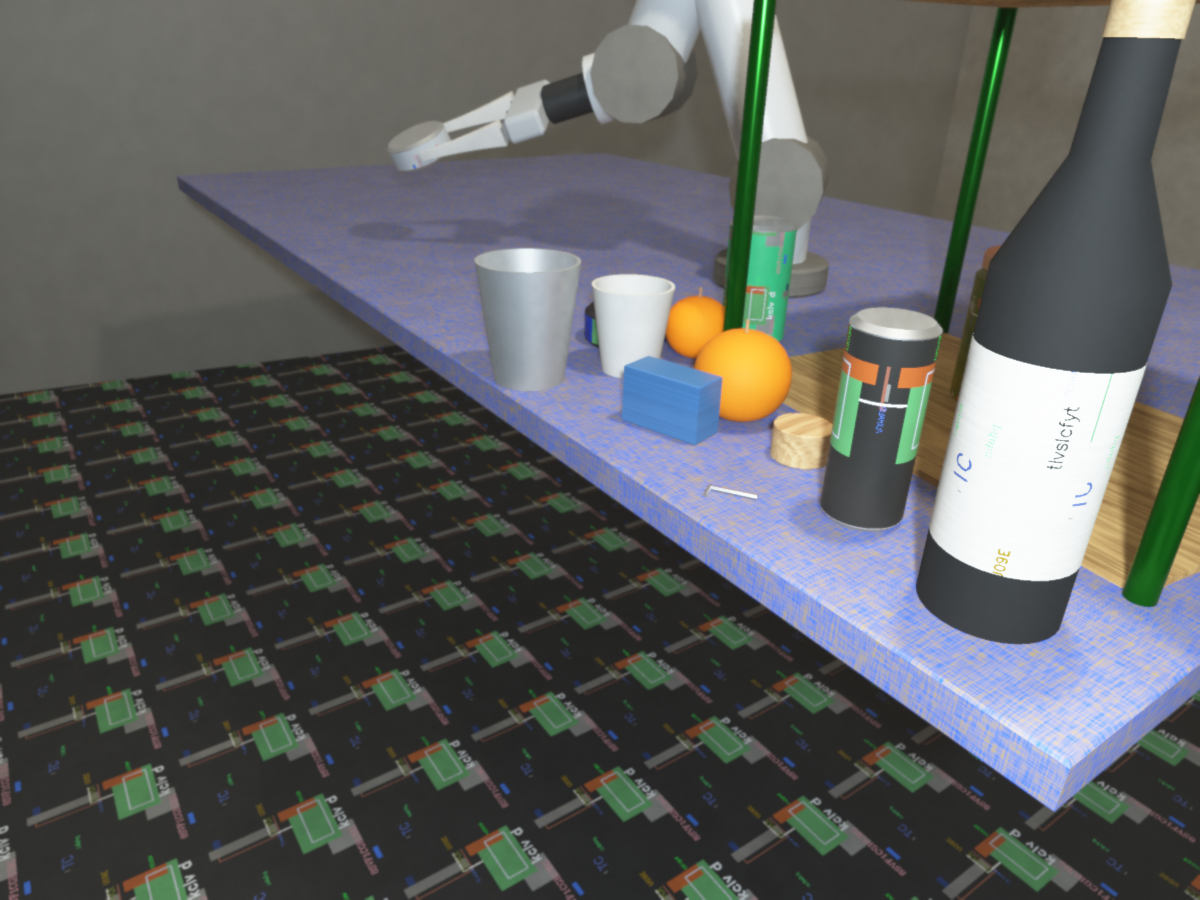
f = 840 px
<question>If you measured from the camera, how much farther would the can at 416,144 be than the cylinder at 801,440?</question>
<answer>512 millimetres</answer>
<question>So how far away from us is the bottle at 1058,354 in this picture?</question>
<answer>374 millimetres</answer>
<question>From where this photo was taken, how far away is the hex key at 729,492?</question>
<answer>576 millimetres</answer>
<question>Check which of point 535,359 and point 1090,509 is farther from the camera.</question>
<answer>Point 535,359</answer>
